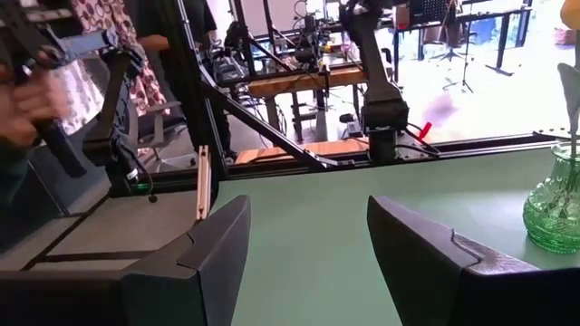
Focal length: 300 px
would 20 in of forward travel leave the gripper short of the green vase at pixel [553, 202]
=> No.
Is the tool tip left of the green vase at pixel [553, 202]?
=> Yes.
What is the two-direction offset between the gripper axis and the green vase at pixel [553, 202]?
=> Right: 12.2 in / down: 4.6 in.
